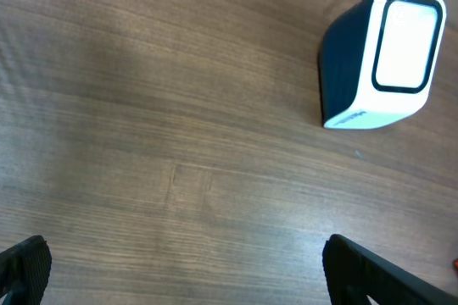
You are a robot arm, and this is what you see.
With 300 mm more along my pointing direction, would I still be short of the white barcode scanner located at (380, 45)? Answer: no
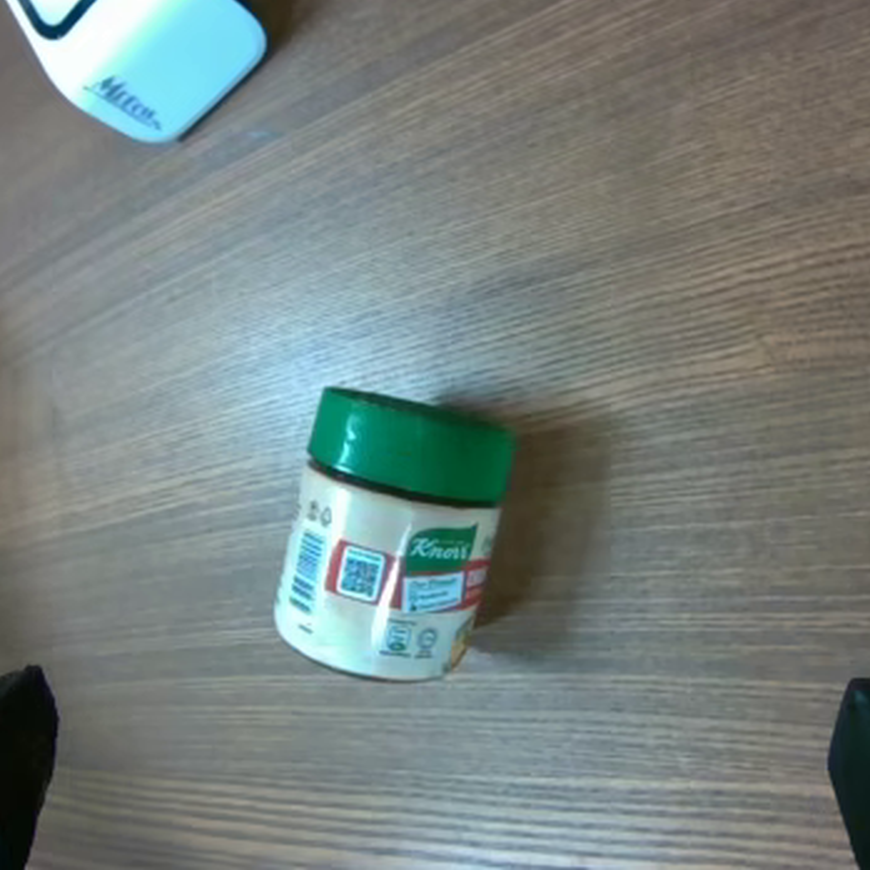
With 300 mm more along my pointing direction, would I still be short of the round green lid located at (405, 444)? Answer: no
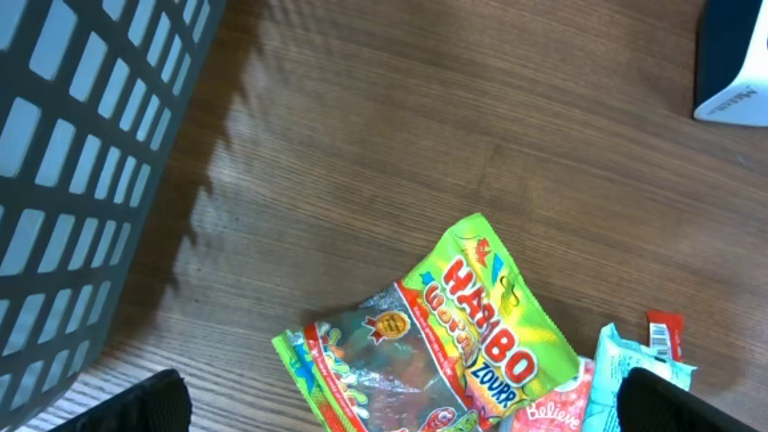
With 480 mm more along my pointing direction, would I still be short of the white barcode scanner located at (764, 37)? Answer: no
